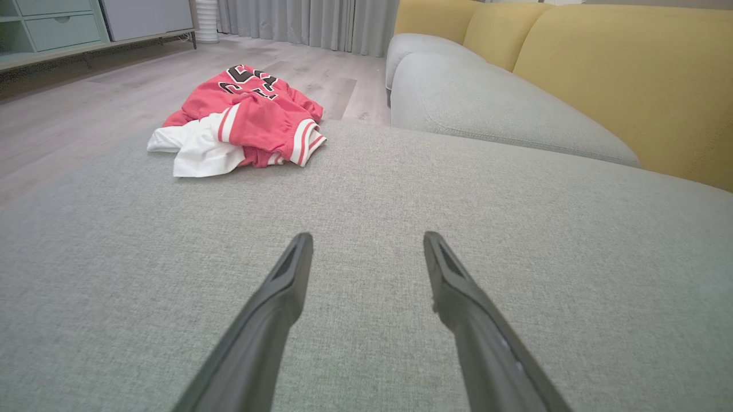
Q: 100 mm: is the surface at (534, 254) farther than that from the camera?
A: Yes.
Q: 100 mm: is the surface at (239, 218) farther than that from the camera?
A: Yes.
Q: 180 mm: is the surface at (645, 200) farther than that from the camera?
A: Yes.
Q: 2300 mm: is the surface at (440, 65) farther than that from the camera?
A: No.
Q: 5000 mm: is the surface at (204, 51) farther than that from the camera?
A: No.
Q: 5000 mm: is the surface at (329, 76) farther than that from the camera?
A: No.
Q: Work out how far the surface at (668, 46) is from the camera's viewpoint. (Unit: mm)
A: About 665 mm.
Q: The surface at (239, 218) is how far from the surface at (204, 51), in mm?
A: About 2986 mm.
